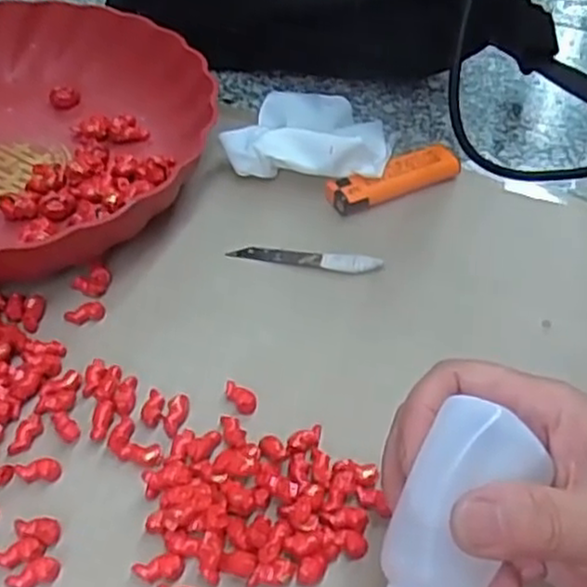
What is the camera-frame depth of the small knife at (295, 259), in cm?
38.9
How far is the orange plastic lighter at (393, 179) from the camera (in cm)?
42.9
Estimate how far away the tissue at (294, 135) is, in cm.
44.9
